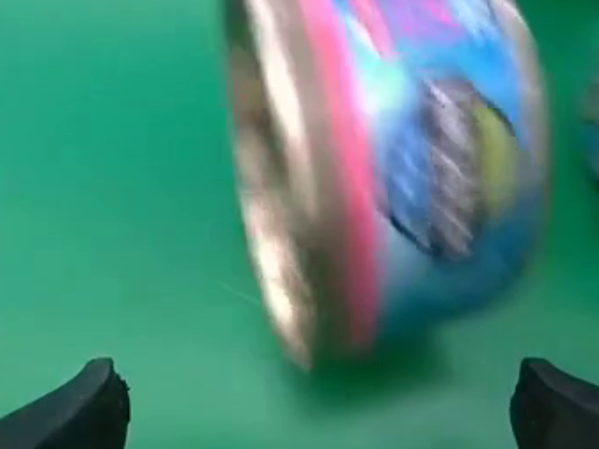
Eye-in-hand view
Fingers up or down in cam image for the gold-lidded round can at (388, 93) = up
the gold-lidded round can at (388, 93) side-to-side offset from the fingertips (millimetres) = right 9
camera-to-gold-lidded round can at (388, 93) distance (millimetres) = 91
